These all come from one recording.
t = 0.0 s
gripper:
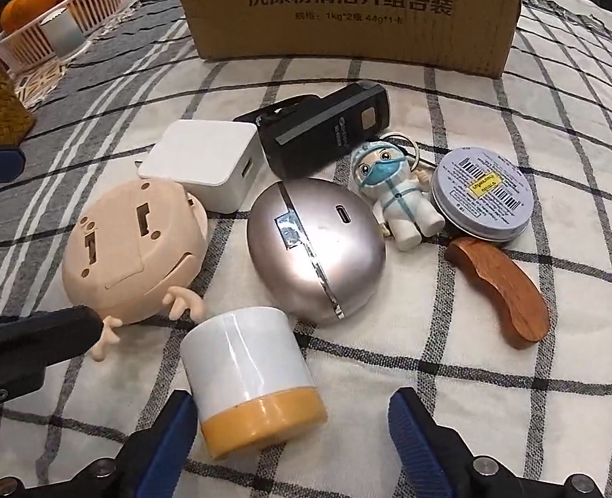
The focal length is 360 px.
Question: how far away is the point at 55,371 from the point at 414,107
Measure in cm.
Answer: 24.7cm

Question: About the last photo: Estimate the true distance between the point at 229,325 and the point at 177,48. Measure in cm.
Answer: 29.3cm

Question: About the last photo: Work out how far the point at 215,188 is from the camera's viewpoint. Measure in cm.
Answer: 15.6cm

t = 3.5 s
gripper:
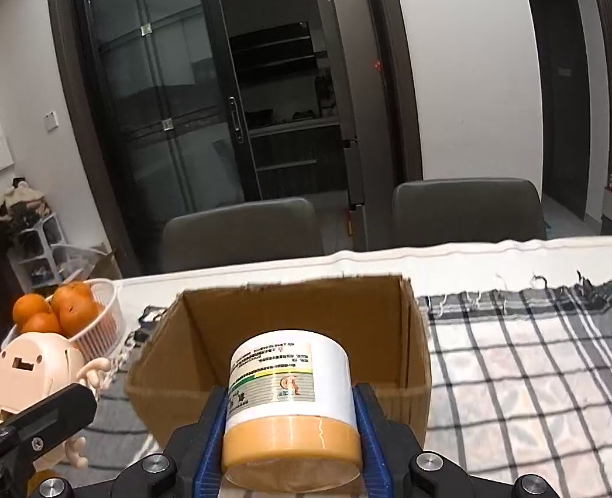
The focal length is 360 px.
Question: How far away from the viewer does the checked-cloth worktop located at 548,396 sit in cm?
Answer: 32.3cm

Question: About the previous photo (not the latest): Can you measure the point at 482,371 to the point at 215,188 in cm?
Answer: 13.6cm

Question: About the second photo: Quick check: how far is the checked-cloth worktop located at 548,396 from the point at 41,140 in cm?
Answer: 216.7cm

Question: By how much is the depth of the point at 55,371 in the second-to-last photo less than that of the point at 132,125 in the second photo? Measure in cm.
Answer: 141.8cm

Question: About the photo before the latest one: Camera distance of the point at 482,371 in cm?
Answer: 12.3cm

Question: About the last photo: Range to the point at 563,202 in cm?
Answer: 267.4cm

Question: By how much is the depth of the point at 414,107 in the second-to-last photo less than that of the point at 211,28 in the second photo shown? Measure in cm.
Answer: 112.0cm

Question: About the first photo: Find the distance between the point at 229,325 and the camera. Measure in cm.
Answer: 10.4cm

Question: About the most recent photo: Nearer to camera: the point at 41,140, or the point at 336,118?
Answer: The point at 41,140

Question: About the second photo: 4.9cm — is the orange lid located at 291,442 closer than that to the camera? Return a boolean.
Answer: False

